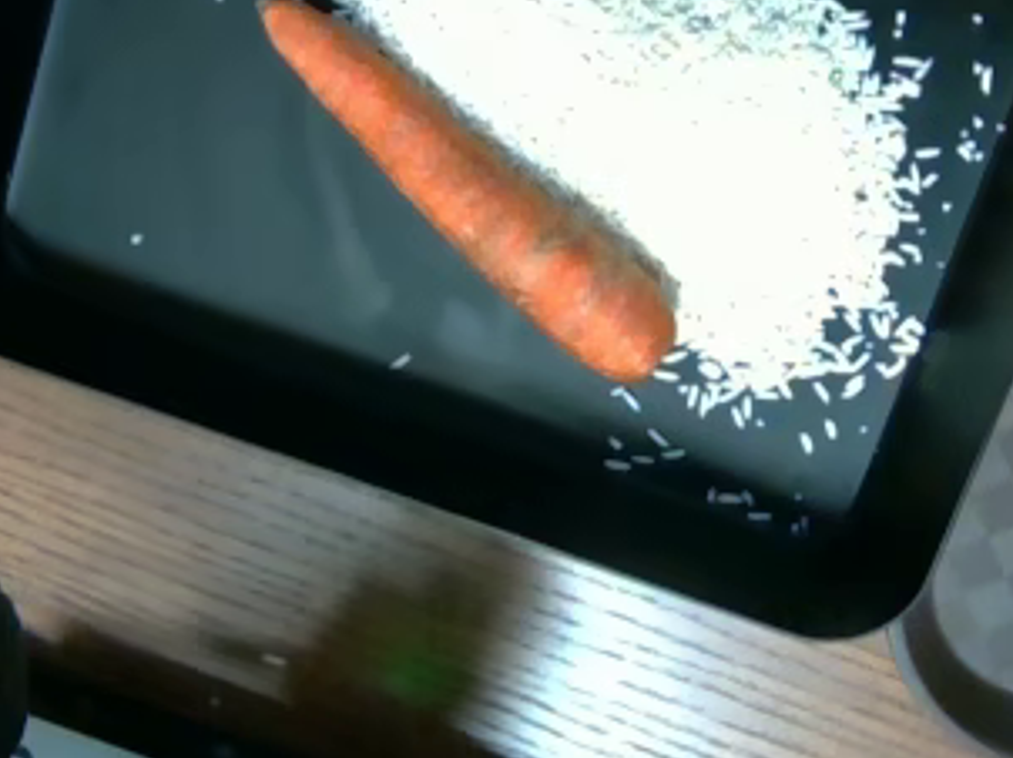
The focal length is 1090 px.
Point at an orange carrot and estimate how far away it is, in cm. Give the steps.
Pixel: (561, 269)
Edges: (261, 19), (663, 354)
Size in the image = √((663 − 261)² + (354 − 19)²) = 523 px
Physical size ≈ 13.4 cm
Distance from the camera = focal length × physical size / size in the image = 1090 × 13.4 / 523 = 27.9 cm
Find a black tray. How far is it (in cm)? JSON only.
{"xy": [112, 236], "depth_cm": 30.3}
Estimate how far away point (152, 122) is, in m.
0.30
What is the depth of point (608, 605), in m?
0.30
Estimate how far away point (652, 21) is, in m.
0.28
